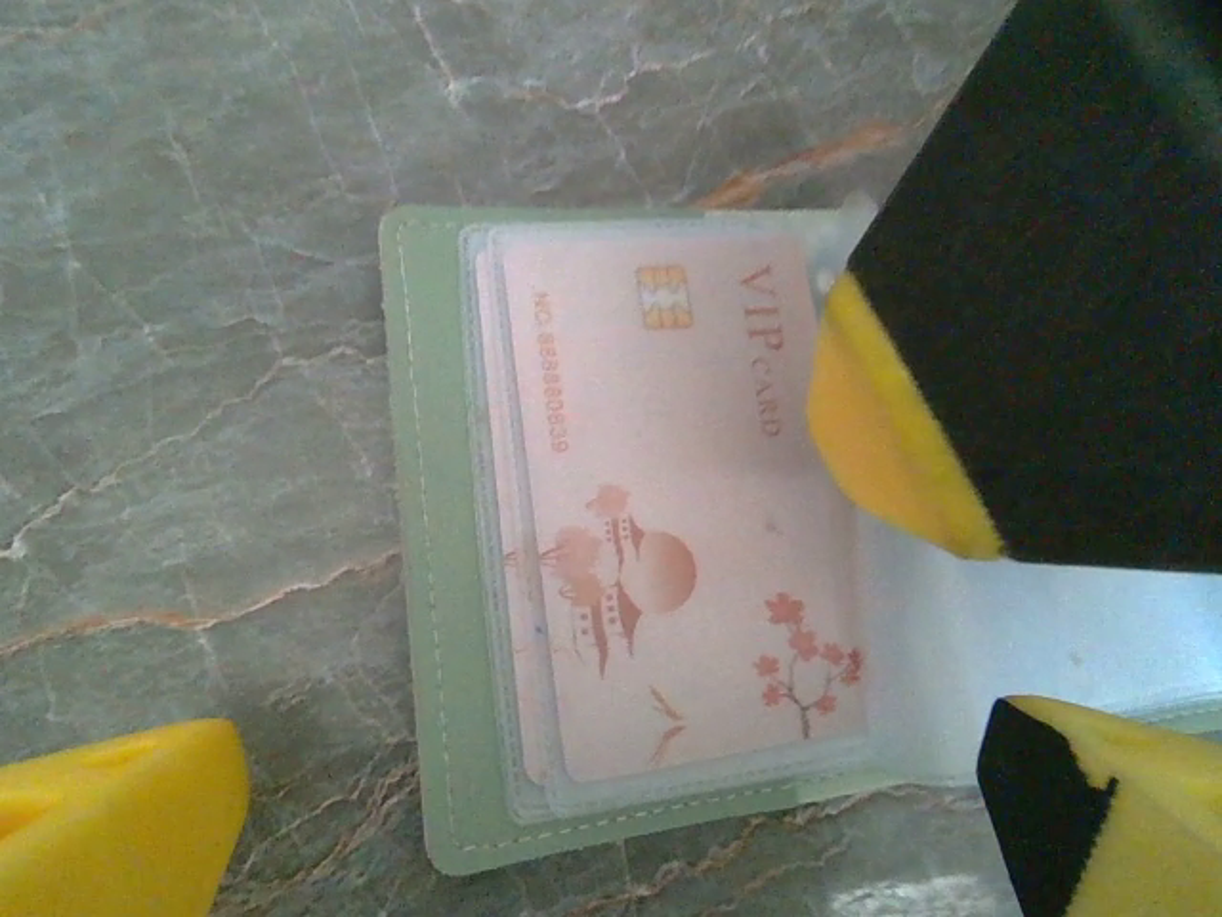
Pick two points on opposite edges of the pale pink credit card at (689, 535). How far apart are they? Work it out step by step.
Physical span ~ 9.0 cm
Edges: (655, 226), (714, 758)
Apparent span = sqrt((714 - 655)**2 + (758 - 226)**2) = 535 px
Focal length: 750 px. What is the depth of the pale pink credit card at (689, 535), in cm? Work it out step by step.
Distance = focal length * physical span / apparent span = 750 * 9.0 / 535 = 12.6 cm
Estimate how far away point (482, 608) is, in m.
0.120
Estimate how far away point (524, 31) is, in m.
0.147
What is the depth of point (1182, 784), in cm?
6.7
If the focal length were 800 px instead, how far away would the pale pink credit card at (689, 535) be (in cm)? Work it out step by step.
Distance = focal length * physical span / apparent span = 800 * 9.0 / 535 = 13.5 cm
